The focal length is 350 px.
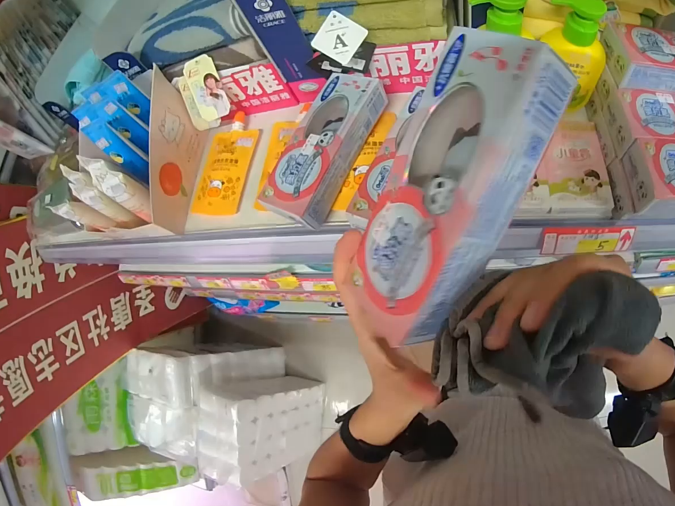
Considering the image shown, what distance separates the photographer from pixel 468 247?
0.491 feet

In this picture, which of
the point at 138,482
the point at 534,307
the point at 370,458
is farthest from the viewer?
the point at 138,482

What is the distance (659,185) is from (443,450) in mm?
293

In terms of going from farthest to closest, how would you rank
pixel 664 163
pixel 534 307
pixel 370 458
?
pixel 370 458, pixel 664 163, pixel 534 307

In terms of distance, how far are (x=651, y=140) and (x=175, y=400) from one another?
1.178m

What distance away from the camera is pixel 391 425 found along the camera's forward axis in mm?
263

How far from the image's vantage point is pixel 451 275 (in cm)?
15.5

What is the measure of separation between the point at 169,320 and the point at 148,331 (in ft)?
0.337

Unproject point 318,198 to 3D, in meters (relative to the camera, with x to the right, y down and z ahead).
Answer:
(-0.017, -0.048, 0.307)

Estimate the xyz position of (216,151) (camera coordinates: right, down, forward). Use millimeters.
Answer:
(-155, -124, 410)

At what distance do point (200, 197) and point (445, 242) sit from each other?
33.8cm

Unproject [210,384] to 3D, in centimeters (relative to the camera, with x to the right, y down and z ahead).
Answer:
(-43.7, 43.1, 105.8)

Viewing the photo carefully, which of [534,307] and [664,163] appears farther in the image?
[664,163]

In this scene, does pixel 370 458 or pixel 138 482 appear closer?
pixel 370 458

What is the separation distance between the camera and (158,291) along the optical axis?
112.0cm

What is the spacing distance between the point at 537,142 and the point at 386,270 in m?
0.096

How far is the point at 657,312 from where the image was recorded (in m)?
0.099

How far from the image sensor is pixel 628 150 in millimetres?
214

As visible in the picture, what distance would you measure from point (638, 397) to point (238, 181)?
0.445m

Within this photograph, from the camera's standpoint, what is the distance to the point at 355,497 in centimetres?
30.0

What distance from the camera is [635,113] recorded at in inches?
7.94

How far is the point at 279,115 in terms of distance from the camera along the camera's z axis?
0.406 metres
